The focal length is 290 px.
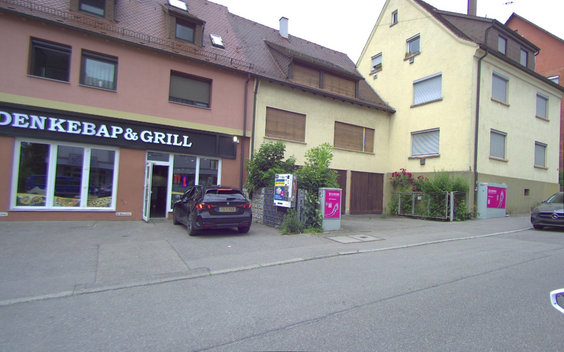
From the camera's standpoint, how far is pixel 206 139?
41.1 feet

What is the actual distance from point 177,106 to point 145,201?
394cm

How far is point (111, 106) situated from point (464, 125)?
614 inches

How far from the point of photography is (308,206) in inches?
366

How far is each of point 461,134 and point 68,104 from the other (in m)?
16.8

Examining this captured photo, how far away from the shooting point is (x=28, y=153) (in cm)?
1293

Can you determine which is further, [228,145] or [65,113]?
[228,145]

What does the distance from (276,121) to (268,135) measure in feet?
2.71

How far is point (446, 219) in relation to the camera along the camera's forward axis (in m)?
13.2

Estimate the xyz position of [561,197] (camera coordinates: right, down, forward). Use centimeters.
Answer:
(1172, 80, 1221)

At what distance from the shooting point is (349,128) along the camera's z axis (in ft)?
55.3

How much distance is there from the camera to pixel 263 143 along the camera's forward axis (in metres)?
12.4

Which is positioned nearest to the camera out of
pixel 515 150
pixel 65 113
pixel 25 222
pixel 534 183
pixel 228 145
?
pixel 25 222

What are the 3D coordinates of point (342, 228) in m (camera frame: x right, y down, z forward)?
(1.96, 1.63, 9.72)

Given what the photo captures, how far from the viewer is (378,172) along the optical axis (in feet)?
58.6

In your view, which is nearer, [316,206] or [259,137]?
[316,206]

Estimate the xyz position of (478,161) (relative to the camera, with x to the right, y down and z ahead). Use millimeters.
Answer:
(9778, -813, 14547)

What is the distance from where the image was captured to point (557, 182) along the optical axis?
2008 cm

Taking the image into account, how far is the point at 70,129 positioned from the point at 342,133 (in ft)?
41.3

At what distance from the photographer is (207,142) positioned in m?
12.6

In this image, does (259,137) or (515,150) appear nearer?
(259,137)

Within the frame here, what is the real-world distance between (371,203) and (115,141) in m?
13.7

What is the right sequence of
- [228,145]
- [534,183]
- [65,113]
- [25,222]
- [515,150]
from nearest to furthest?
1. [25,222]
2. [65,113]
3. [228,145]
4. [515,150]
5. [534,183]
